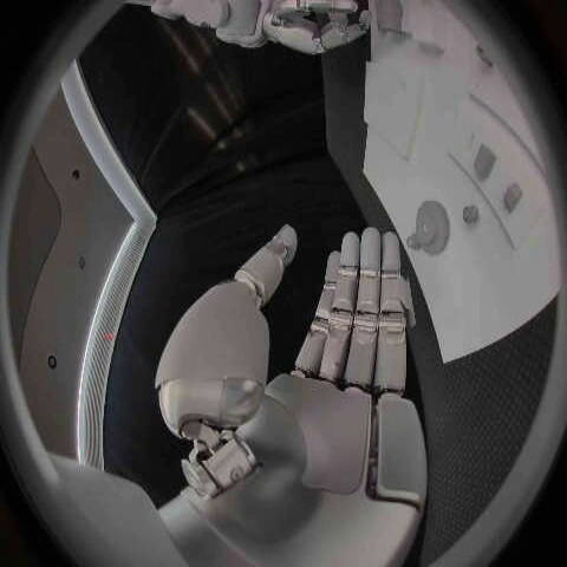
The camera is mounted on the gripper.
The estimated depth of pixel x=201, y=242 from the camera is 1.41 m.
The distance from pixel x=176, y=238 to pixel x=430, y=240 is 2.11 m.
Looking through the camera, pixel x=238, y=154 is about 1.30 m away.
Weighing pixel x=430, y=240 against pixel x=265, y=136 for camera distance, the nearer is pixel x=430, y=240.
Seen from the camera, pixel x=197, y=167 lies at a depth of 1.38 m.
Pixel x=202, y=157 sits 1.29 m from the camera.
